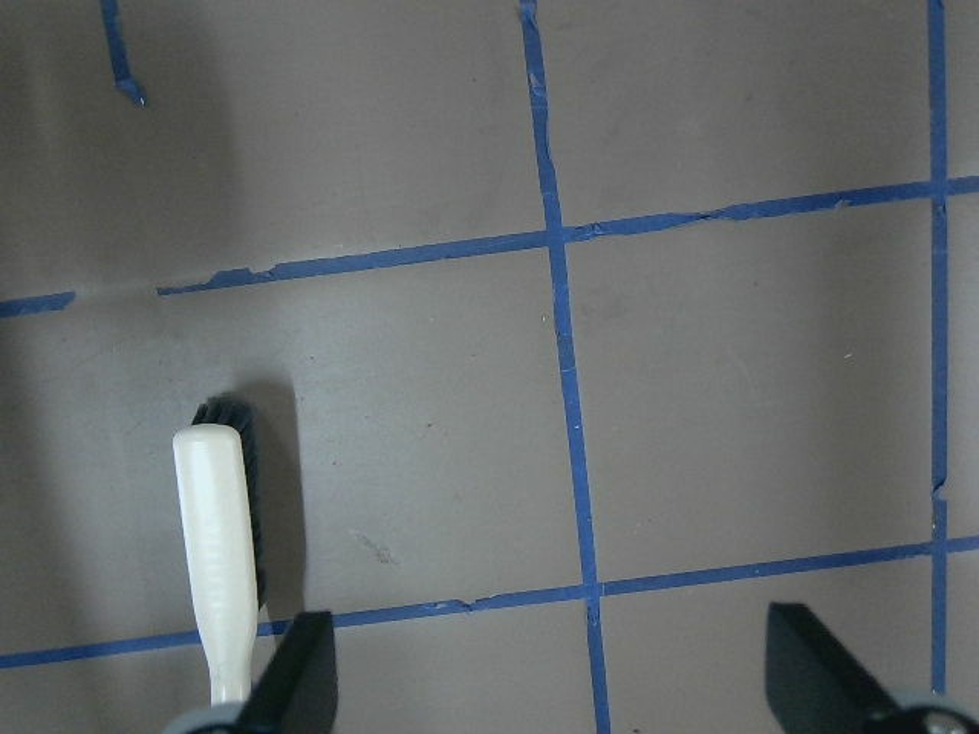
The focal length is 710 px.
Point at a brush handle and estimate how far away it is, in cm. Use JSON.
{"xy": [208, 459], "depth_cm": 40.5}
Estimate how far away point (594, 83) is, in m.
0.422
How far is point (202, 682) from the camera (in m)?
0.497
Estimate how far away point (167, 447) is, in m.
0.463
